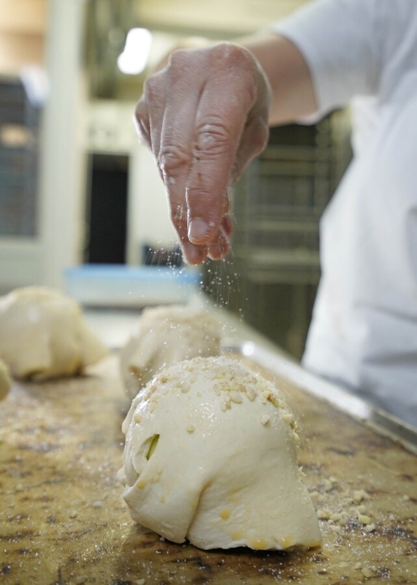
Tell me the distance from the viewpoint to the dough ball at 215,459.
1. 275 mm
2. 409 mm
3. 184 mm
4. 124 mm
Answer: 2. 409 mm
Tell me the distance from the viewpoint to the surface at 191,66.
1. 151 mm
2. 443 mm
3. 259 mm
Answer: 2. 443 mm
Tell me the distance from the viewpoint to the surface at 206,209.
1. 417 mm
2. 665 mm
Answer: 1. 417 mm
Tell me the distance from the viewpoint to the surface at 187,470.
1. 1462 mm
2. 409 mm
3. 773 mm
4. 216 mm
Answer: 2. 409 mm
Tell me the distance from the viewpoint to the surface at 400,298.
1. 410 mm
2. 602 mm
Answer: 2. 602 mm
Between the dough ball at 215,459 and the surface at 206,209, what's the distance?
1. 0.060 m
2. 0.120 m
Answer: 2. 0.120 m
